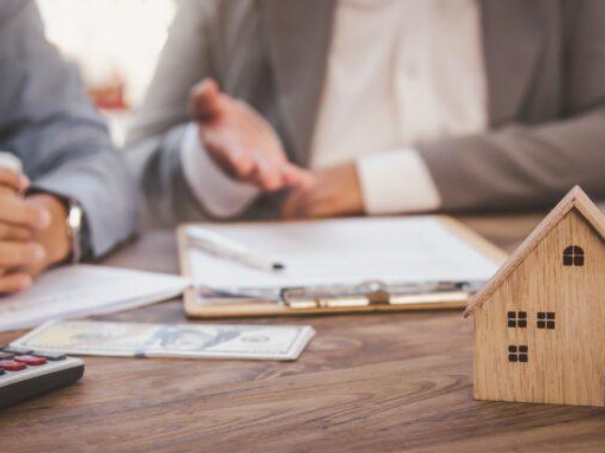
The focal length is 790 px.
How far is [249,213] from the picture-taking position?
1.46 metres

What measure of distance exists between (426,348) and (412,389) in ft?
0.30

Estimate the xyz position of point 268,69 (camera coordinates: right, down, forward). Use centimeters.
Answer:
(-7, -31, 154)

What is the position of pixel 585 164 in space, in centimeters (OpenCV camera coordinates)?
(47, -10, 132)

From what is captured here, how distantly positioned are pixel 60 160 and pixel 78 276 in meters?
0.42

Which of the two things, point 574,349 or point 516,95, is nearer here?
point 574,349

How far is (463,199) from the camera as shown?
126cm

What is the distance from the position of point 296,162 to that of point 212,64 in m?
0.30

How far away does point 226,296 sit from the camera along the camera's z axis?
0.71 m

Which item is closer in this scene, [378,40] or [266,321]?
[266,321]

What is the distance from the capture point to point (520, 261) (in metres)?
0.45

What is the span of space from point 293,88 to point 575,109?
21.6 inches

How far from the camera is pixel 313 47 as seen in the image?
1.49 metres

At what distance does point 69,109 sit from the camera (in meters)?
1.24

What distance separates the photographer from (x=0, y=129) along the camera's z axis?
1273mm

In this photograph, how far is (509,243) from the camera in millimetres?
969

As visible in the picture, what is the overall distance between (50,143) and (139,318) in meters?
0.61

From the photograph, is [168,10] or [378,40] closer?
[378,40]

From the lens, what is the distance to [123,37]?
162 inches

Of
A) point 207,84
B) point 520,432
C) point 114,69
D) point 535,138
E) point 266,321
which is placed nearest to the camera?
point 520,432

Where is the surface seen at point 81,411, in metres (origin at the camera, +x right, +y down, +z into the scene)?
(-0.13, 0.11, 0.46)

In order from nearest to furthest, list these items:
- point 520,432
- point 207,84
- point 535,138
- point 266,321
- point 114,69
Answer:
1. point 520,432
2. point 266,321
3. point 207,84
4. point 535,138
5. point 114,69

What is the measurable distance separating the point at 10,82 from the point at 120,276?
1.95 ft
